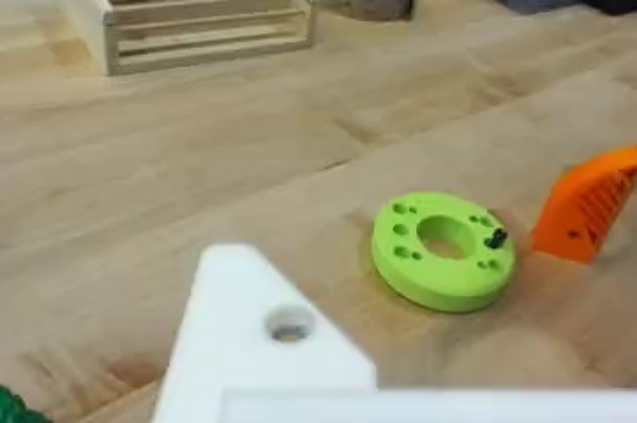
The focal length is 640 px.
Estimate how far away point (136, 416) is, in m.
0.285
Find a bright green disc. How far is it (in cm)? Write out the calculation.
Location: (438, 261)
Endpoints: (374, 226), (509, 278)
Size in pixels = √((509 − 374)² + (278 − 226)²) = 145 px
Real size ≈ 8.5 cm
Depth = focal length × real size / size in pixels = 640 × 8.5 / 145 = 37.5 cm
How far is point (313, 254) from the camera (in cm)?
38.4
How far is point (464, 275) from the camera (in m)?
0.368
